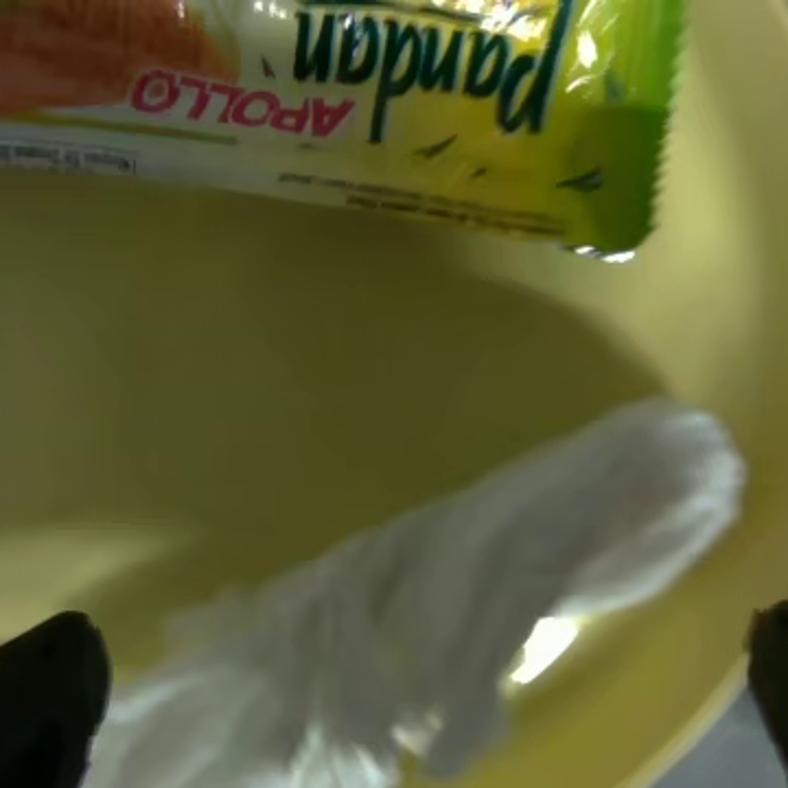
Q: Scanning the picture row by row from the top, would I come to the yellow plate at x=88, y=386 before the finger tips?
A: Yes.
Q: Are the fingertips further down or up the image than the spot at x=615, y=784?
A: In the image, the fingertips appear further up.
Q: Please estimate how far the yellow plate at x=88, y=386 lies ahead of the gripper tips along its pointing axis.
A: The fingertips would draw even with the yellow plate after a forward move of 4.0 centimetres.
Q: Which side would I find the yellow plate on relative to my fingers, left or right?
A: To center on the yellow plate, the arm must translate left.
